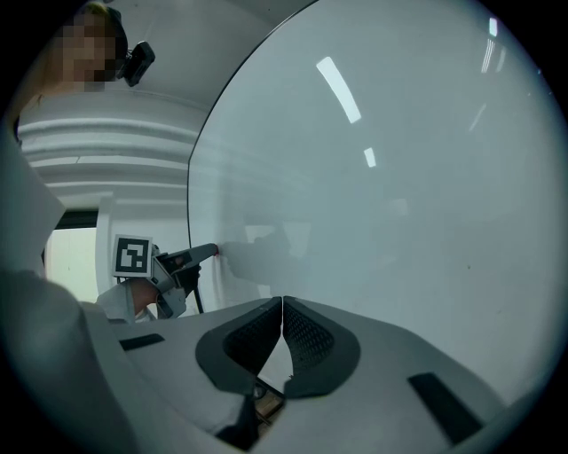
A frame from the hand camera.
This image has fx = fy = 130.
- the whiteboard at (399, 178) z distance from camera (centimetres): 7.4
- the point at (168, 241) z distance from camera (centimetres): 89.8
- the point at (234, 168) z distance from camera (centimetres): 22.8
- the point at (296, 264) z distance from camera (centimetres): 13.8
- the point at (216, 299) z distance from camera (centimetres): 32.4
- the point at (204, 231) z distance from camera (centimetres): 36.0
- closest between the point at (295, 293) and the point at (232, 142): point at (295, 293)
